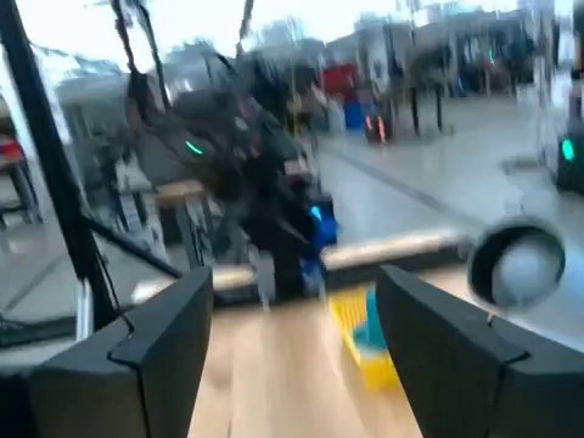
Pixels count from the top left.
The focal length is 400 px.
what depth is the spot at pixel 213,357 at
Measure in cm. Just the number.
60.9
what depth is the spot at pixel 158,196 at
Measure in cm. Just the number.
192.6
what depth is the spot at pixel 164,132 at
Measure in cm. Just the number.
41.8
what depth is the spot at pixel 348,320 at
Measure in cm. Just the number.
61.3
